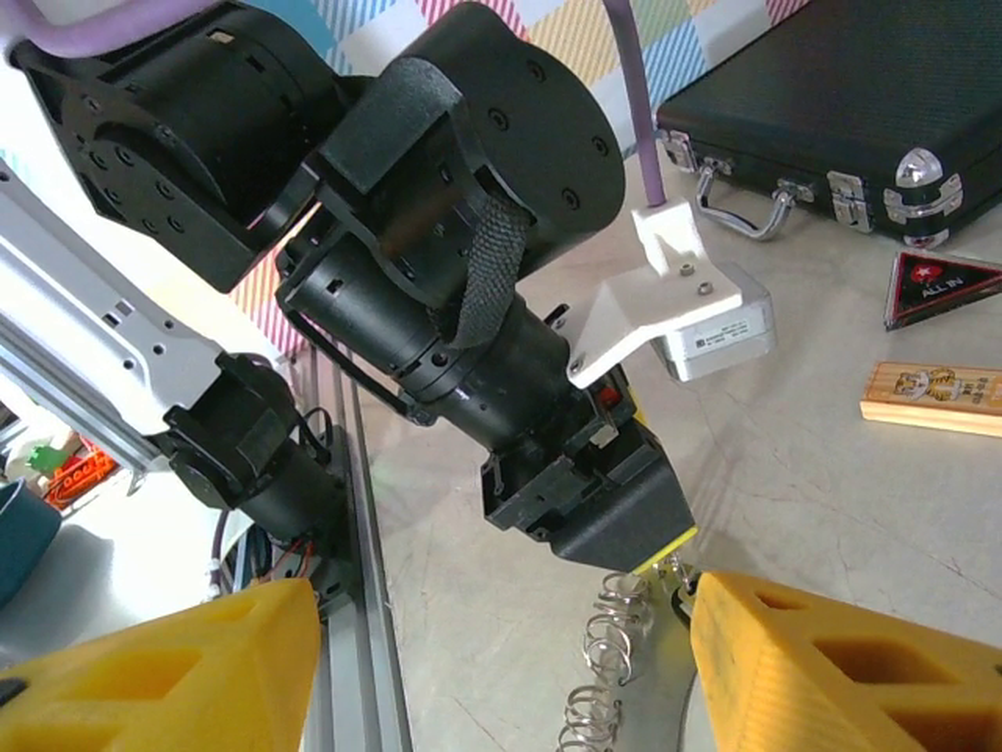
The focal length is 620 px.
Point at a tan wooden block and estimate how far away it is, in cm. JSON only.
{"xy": [932, 395], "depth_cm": 28.8}
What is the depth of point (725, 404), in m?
0.366
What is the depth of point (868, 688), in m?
0.060
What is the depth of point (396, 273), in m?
0.179
